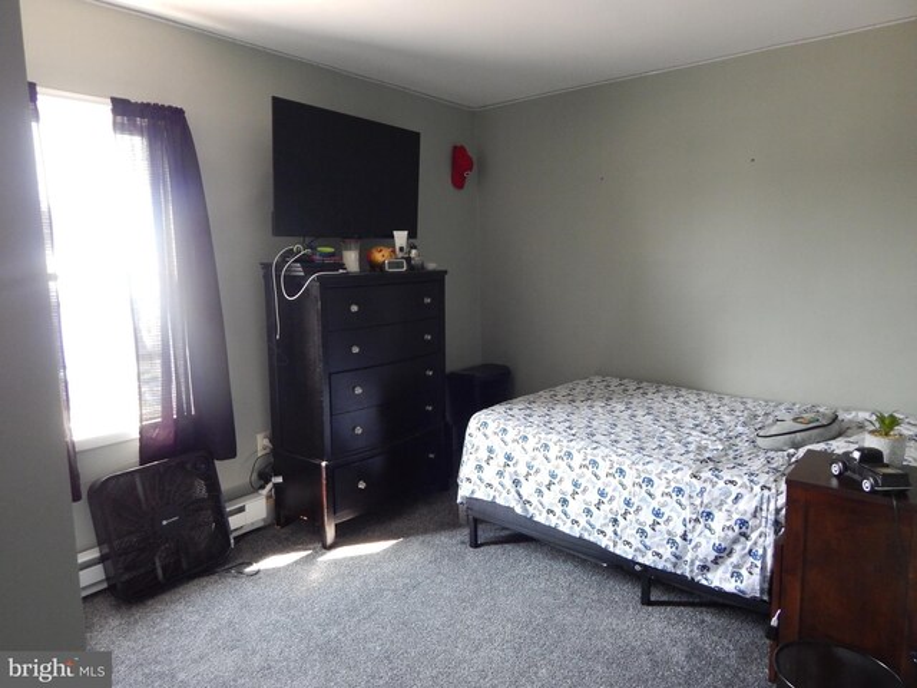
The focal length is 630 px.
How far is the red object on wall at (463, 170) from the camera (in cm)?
425.0
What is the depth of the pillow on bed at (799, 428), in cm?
261.7
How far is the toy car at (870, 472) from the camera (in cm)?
184.8
